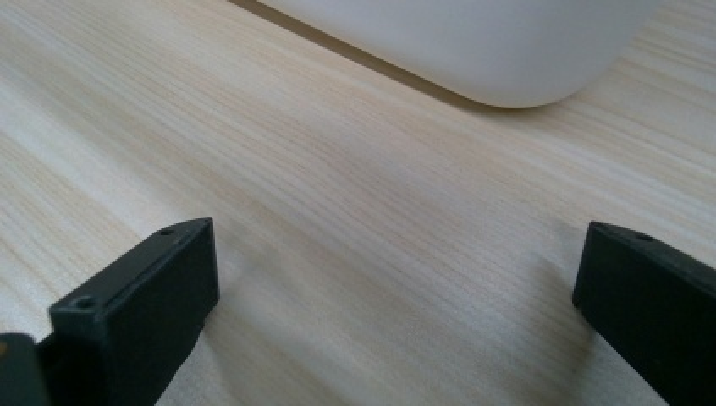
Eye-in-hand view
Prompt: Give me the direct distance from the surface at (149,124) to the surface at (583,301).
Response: Somewhere around 16.7cm.

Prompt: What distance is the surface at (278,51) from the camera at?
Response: 17.0cm from the camera.

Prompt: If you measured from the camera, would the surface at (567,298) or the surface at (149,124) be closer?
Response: Pretty sure it's the surface at (567,298).

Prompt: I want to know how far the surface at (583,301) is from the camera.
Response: 9.1cm from the camera.

